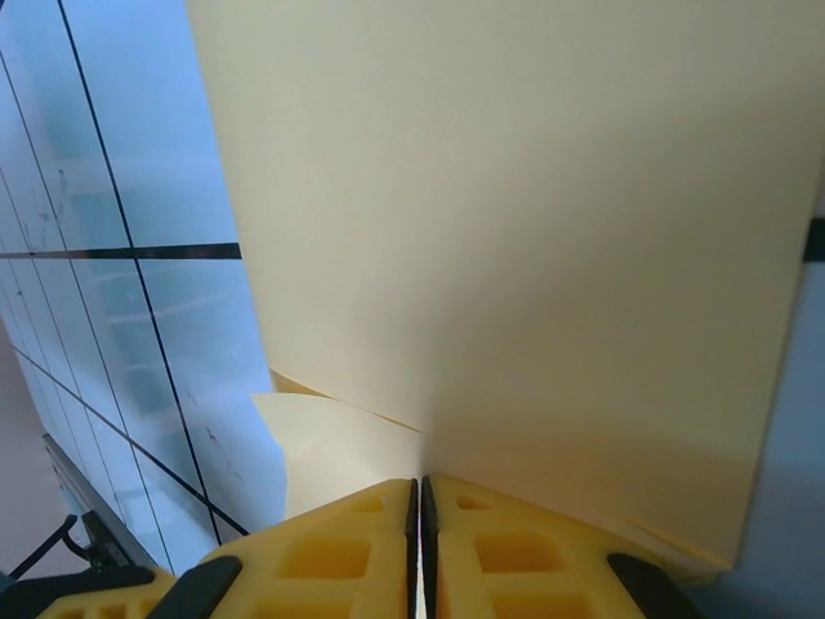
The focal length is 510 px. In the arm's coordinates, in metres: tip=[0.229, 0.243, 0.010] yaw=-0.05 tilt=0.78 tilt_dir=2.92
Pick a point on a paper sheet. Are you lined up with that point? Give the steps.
Paper sheet: at (516, 232)
Going straight down, the gripper lands at: (432, 496)
Error right in the picture ≈ 0.016 m
Error up in the picture ≈ 0.051 m
Picture right, in the arm's axes = (cos(yaw), sin(yaw)) = (cos(-0.05), sin(-0.05)) = (0.999, -0.050)
Picture up, in the arm's axes = (-sin(yaw), cos(yaw)) = (0.050, 0.999)
Move = error right × picture right + error up × picture up = 0.016 × (0.999, -0.050) + 0.051 × (0.050, 0.999) = (0.019, 0.050) m
Target = tip + move = (0.229, 0.243) + (0.019, 0.050) = (0.248, 0.293) m
Distance to move = √(0.019² + 0.050²) = 0.053 m
Lined up (within 0.02 m)? 0.053 ≥ 0.02, so no
